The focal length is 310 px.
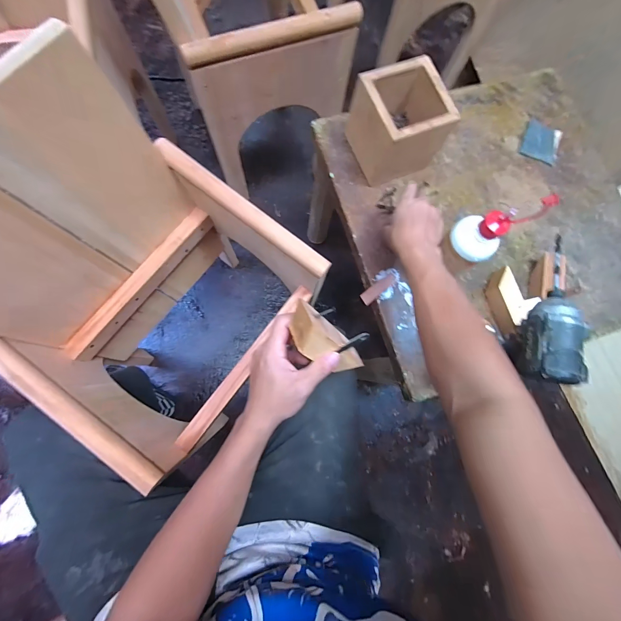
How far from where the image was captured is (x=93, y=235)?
0.52 meters

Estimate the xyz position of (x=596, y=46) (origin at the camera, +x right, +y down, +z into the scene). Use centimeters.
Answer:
(95.9, -88.6, 102.6)

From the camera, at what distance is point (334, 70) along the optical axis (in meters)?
0.77

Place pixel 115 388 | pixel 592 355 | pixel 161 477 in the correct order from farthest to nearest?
pixel 592 355 > pixel 115 388 > pixel 161 477

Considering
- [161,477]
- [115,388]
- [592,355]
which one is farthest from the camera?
[592,355]

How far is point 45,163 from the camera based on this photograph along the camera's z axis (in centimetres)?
40.0

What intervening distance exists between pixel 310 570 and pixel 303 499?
8.9 cm

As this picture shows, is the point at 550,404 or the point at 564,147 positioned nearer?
the point at 564,147

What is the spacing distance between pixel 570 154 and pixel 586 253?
231mm

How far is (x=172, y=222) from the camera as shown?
655mm

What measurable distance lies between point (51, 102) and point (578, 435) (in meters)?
1.63

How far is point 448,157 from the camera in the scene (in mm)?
663

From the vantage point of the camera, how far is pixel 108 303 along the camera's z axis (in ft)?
2.04

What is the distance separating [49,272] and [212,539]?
490mm

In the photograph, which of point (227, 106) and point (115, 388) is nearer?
point (115, 388)

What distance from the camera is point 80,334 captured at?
1.996 feet

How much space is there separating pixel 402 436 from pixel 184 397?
0.75 m

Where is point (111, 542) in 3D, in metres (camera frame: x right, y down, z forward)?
(-0.275, 0.321, 0.423)

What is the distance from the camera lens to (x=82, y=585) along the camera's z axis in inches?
15.87

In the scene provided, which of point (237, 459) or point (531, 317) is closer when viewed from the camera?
point (237, 459)

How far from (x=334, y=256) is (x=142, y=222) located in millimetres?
712

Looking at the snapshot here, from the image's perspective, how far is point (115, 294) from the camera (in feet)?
2.06

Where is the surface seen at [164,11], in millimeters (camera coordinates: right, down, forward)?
(-263, -540, 553)
